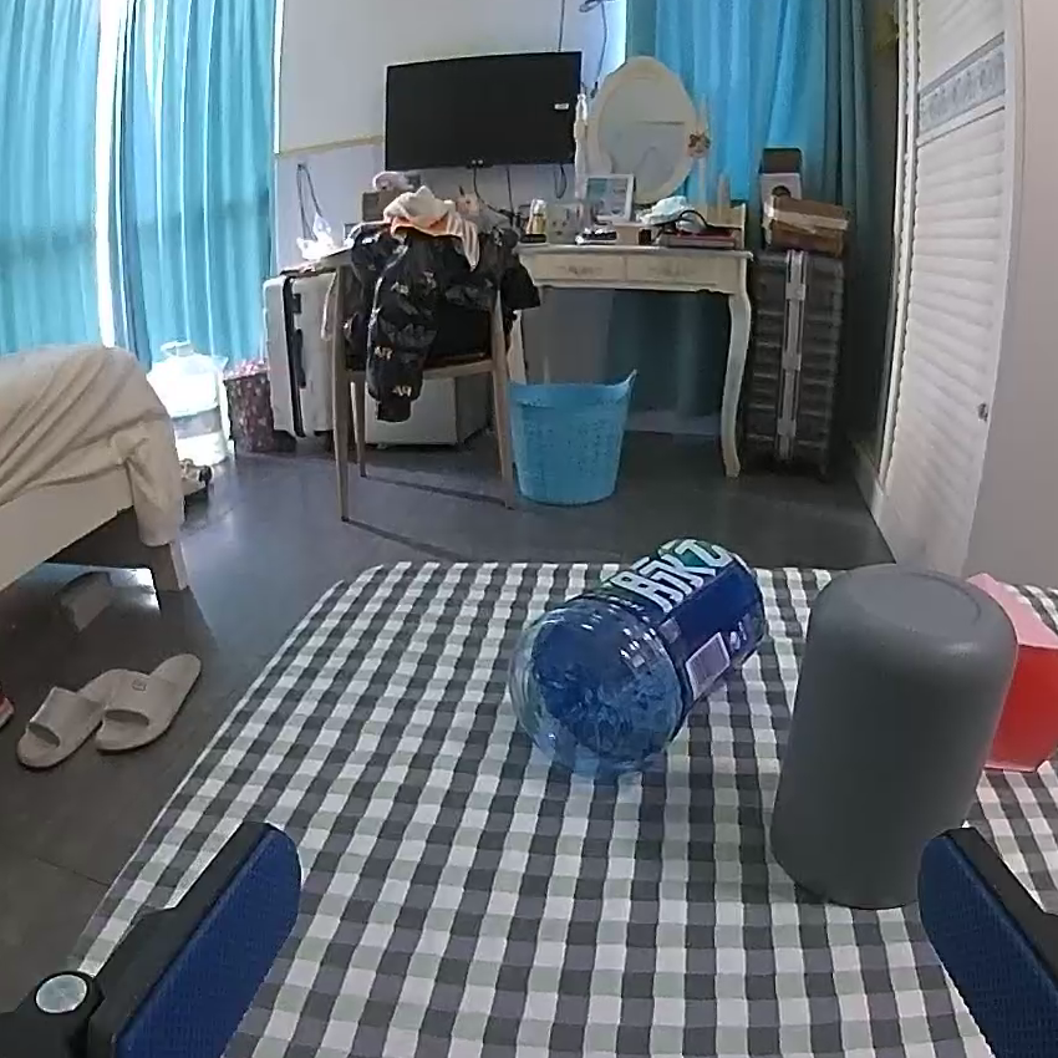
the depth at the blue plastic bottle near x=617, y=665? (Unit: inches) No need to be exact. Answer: 11 inches
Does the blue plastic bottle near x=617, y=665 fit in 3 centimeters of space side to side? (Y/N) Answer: N
